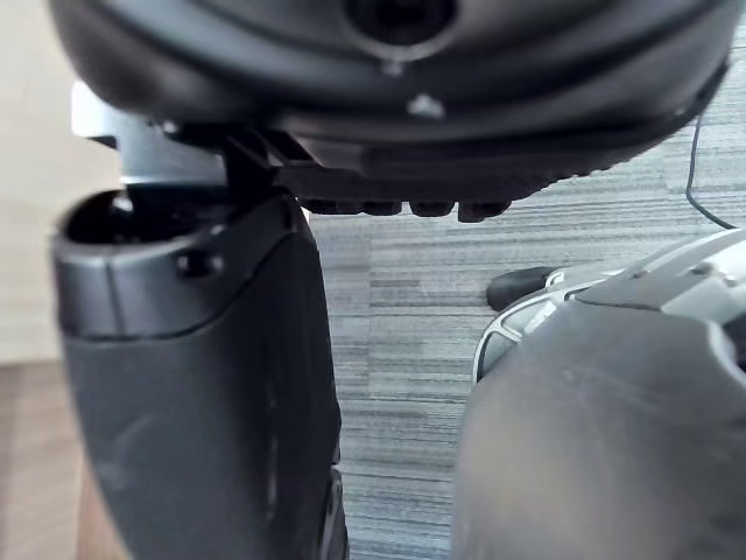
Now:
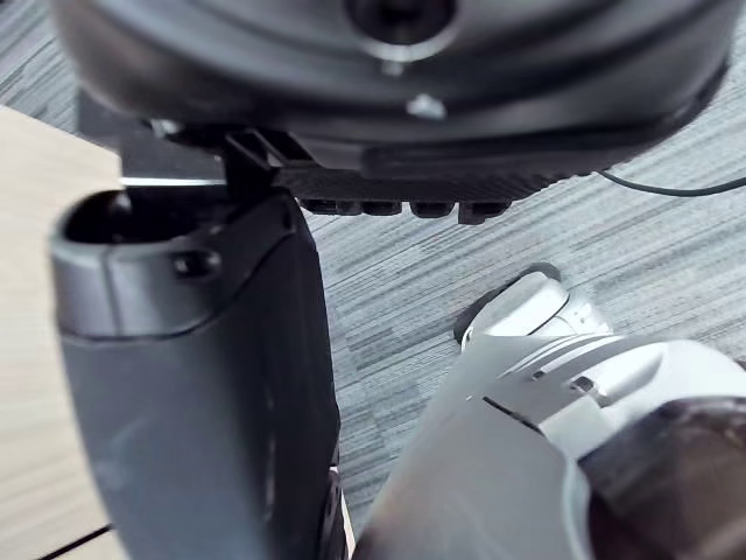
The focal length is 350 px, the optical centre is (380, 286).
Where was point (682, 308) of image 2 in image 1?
hidden
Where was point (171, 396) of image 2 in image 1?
moved
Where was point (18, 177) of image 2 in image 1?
out of view
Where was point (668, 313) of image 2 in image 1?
hidden
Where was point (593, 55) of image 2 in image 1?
on the gripper
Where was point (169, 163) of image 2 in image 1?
moved
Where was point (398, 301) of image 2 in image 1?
[441, 257]
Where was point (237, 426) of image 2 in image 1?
on the gripper
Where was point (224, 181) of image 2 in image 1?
on the gripper
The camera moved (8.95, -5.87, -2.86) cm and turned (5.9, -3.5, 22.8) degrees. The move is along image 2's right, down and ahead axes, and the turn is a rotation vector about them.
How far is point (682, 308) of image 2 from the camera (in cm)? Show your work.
Same point in image 1: hidden, so can't triangulate
Depth by eye ≈ 46.6 cm
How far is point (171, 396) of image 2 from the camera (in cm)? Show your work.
Same point in image 1: it moved, so can't triangulate
Depth by eye ≈ 4.5 cm
